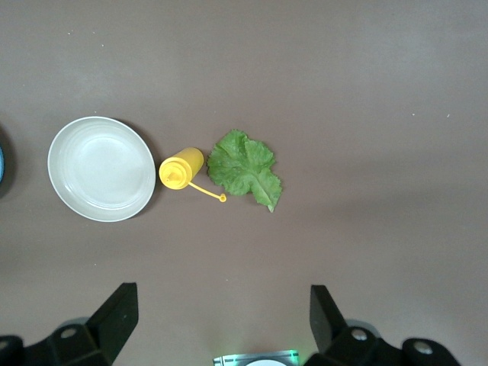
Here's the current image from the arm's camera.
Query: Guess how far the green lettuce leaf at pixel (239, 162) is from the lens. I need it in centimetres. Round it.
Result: 55 centimetres
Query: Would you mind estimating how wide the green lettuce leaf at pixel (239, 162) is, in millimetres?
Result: 144 millimetres
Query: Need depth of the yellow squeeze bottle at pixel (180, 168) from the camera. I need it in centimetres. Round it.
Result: 41 centimetres
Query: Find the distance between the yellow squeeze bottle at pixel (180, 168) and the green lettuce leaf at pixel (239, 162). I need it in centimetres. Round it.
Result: 16 centimetres
